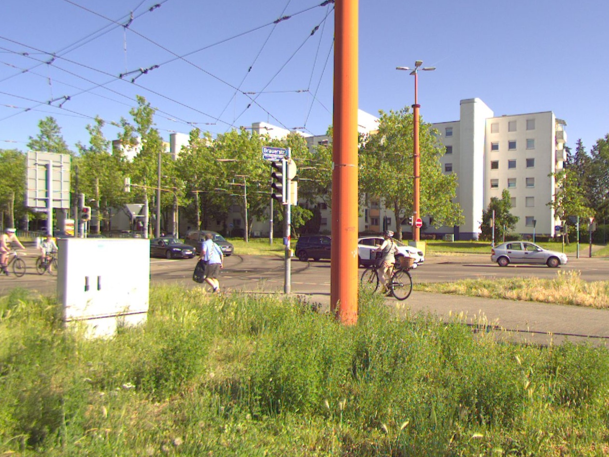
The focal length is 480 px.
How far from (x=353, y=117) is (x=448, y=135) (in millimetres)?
71109

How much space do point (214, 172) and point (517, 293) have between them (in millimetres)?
54968

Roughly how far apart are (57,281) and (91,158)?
51.7 meters

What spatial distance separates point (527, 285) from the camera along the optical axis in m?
11.3

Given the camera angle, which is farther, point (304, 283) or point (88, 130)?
point (88, 130)

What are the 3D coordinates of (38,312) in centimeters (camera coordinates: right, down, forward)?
(-355, 110, 702)

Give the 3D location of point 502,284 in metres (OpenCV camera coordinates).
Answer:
(5.13, 1.39, 11.78)

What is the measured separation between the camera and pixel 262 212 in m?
77.0

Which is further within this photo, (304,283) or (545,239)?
(545,239)

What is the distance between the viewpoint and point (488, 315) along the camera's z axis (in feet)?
27.6

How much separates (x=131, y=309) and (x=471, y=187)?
66.4m

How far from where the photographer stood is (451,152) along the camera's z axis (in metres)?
73.7

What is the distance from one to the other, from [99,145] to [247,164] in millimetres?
15319

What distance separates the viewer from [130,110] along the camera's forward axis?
155ft

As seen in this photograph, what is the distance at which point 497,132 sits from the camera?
2733 inches

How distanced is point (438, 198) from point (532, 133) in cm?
2569

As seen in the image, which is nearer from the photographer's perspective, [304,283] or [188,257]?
[304,283]

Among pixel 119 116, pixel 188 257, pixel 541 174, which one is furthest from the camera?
pixel 541 174

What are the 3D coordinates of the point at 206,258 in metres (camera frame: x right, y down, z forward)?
(-2.49, 0.74, 12.88)

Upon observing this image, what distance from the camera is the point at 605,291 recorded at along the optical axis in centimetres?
1025

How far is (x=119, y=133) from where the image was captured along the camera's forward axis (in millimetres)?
46289

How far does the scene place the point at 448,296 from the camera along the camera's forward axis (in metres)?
11.2

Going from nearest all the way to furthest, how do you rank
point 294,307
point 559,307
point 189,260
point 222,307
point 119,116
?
point 222,307 → point 294,307 → point 559,307 → point 189,260 → point 119,116
